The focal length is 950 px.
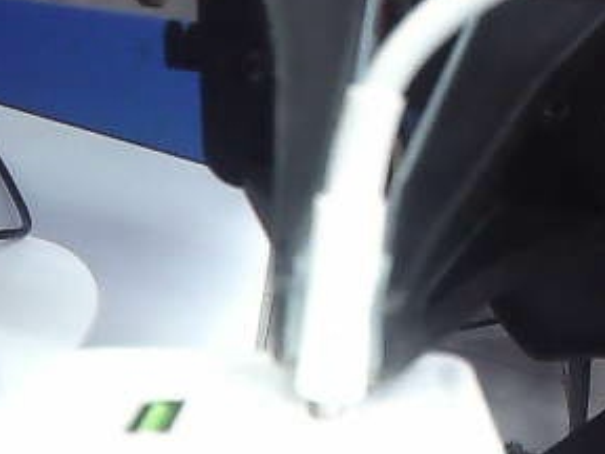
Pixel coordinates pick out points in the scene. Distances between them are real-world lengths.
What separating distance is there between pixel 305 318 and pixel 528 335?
1288mm

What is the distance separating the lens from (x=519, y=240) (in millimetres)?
132

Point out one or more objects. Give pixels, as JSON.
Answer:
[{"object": "green port", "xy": [152, 419]}]

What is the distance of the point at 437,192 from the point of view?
0.10m

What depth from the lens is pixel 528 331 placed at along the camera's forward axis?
4.355 feet

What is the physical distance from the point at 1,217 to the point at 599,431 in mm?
444

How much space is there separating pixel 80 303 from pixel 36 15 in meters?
0.25

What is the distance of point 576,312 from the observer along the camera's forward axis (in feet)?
4.35

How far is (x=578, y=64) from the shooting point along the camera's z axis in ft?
0.38

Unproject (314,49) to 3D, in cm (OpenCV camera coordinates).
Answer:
(0.1, -2.2, 11.8)

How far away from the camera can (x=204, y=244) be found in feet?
2.49

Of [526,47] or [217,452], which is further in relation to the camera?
[526,47]

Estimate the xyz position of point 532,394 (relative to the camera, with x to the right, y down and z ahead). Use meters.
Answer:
(0.436, 0.317, 1.798)

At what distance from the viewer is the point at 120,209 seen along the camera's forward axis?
75.6 cm

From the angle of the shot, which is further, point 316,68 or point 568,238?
point 568,238

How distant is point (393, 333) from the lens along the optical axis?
0.09m

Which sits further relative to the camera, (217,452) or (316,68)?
(316,68)

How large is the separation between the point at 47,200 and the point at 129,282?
0.10m
